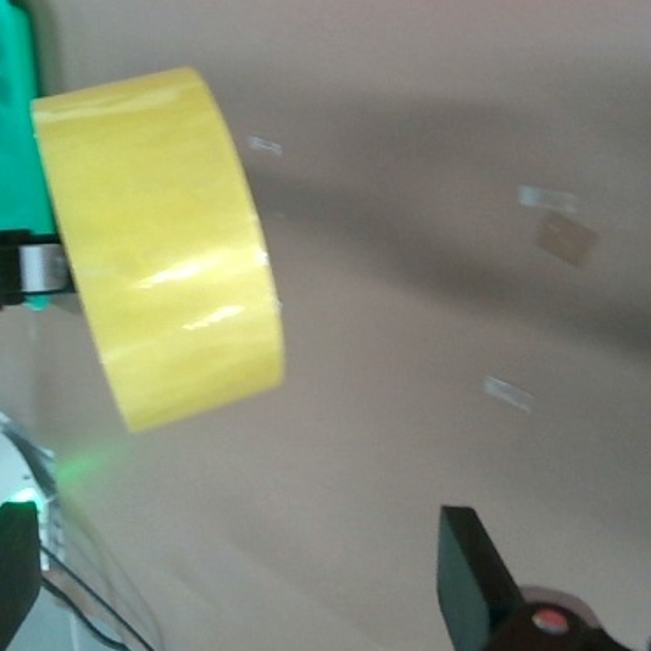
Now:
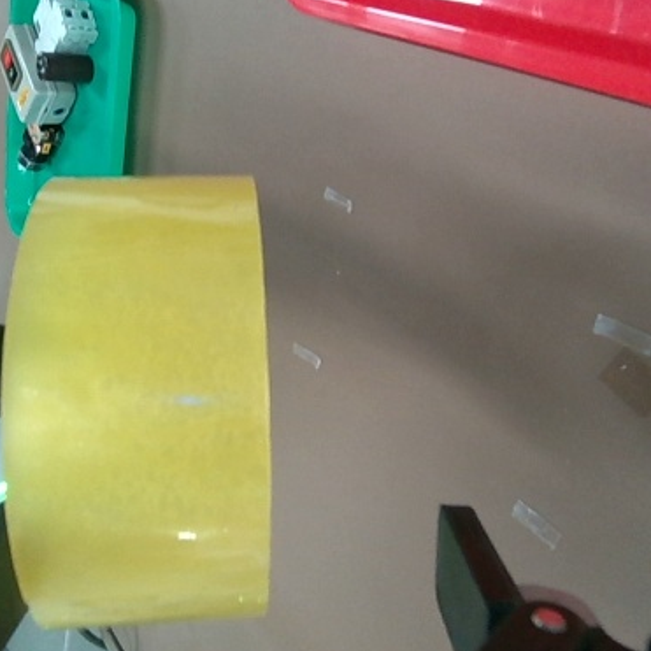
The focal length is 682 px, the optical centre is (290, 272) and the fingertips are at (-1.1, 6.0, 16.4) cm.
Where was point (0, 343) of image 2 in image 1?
[17, 245]
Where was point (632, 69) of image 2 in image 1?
out of view
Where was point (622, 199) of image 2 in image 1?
[518, 77]
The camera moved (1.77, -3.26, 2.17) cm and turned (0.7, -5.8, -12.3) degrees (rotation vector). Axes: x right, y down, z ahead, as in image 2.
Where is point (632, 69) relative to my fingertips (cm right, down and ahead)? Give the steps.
Same point in image 1: out of view, so can't triangulate
Estimated depth ≈ 30.2 cm
Right of the camera ≈ 15.3 cm
Down from the camera ≈ -9.1 cm
From the fingertips = (right, down, depth) − fingertips = (15.3, -9.1, 30.2) − (-1.1, 6.0, 16.4) = (16.4, -15.1, 13.8) cm
If I closed now, would that point be between the fingertips? no
